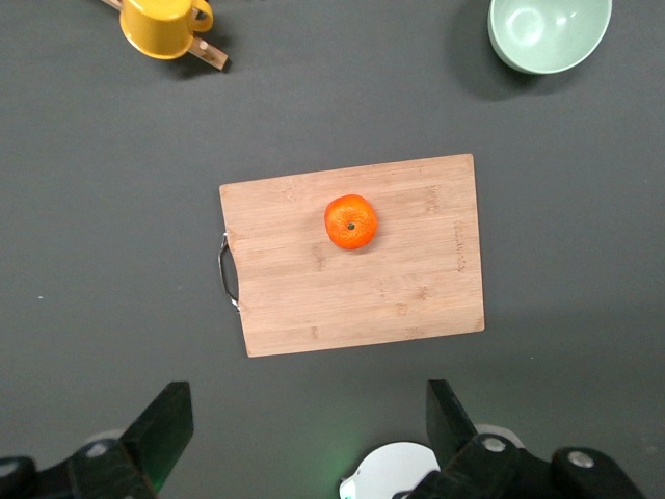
(1) To push the orange located at 351,222 closer to the yellow cup, which way in the camera image should the gripper shove it, right or left?
a) left
b) right
Solution: a
(2) To make the yellow cup's bounding box enclose the orange located at 351,222 as well, do you extend it on the right or left side?
a) left
b) right
Solution: b
